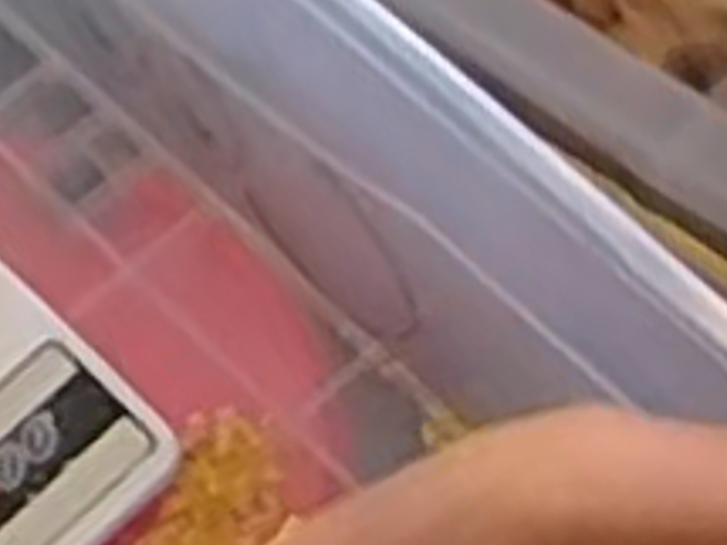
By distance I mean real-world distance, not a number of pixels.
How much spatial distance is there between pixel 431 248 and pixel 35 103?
0.22m

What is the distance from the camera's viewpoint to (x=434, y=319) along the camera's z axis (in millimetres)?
697

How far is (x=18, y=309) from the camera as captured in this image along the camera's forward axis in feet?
2.37

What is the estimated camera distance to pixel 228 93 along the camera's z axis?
0.69 metres

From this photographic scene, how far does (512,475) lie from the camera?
1.427 ft

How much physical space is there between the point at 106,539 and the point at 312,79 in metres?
0.18

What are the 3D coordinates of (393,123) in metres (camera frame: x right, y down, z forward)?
(0.009, -0.044, 0.600)

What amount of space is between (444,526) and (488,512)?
0.01m

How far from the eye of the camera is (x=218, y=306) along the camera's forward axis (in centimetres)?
76.3

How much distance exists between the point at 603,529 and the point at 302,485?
1.002 feet

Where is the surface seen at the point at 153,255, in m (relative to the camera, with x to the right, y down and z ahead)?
(-0.079, -0.006, 0.769)

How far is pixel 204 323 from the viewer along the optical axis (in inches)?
29.91

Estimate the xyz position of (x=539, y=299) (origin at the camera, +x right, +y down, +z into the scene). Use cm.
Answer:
(5.1, 0.8, 60.5)

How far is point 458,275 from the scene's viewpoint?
0.64 meters

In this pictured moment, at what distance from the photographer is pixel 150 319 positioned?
2.489 ft

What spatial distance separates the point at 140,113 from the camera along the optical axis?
2.559 ft
